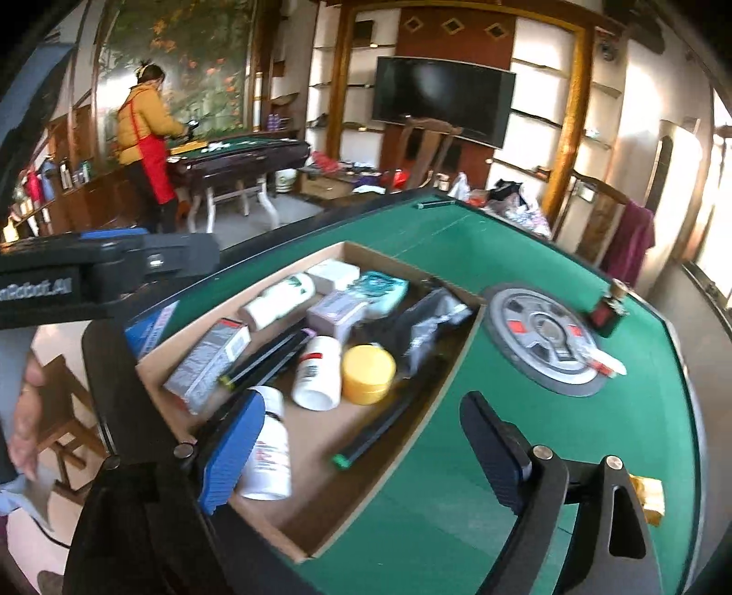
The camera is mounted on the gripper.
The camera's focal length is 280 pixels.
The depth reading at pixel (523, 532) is 4.0 cm.
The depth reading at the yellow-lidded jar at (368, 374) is 20.6 cm.
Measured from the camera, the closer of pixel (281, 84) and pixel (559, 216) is pixel (559, 216).
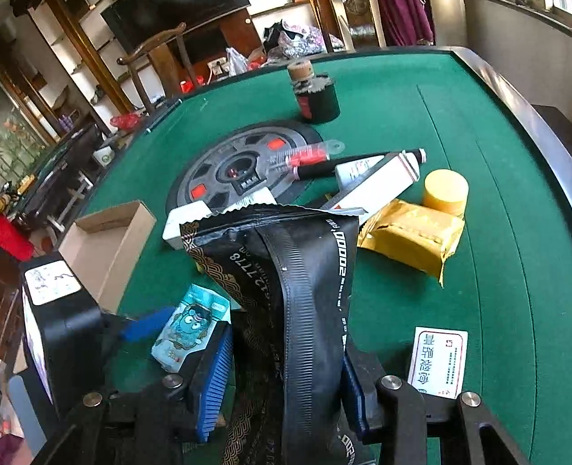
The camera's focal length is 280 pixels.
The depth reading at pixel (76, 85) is 197.4 cm.
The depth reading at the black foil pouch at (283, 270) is 8.4 cm.
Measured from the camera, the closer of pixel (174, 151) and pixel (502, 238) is pixel (502, 238).
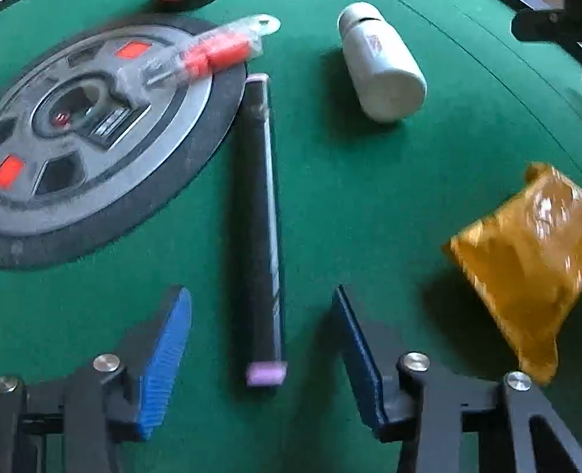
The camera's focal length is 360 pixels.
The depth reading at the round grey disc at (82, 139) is 17.4 cm.
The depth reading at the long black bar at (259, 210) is 13.9 cm.
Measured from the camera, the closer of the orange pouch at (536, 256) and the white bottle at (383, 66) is the orange pouch.
